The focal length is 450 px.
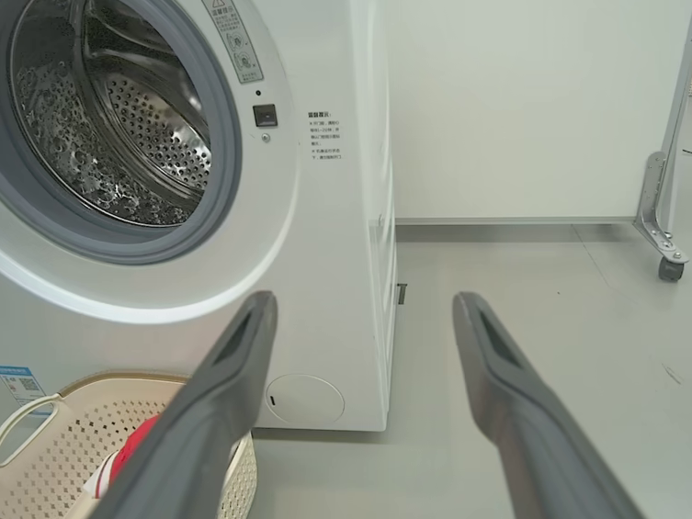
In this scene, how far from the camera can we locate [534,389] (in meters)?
0.072

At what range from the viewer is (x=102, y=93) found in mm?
743

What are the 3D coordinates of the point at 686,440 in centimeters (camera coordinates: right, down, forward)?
(43.7, 23.3, 57.1)

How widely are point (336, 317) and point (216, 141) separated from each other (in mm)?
218

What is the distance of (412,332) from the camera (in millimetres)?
805

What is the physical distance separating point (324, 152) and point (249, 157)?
0.079 metres

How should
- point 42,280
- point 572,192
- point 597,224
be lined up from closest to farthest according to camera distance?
point 42,280 < point 572,192 < point 597,224

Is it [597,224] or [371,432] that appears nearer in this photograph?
[371,432]

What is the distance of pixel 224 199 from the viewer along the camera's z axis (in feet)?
1.484

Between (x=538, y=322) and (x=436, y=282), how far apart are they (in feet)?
0.710

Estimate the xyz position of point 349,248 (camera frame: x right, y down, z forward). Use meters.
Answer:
(0.002, -0.011, 0.447)

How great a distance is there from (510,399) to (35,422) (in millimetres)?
868

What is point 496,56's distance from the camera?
84.1 centimetres

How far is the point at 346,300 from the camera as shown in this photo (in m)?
0.481

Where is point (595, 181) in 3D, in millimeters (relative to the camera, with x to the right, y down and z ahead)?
(519, -163, 945)

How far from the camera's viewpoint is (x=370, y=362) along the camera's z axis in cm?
52.4

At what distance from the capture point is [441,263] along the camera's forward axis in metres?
1.007

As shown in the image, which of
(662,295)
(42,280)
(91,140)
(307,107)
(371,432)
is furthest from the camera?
(662,295)

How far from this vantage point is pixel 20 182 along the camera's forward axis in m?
0.496

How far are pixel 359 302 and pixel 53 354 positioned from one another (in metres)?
0.413

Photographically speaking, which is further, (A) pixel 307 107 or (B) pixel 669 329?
(B) pixel 669 329

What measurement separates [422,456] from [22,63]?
681mm
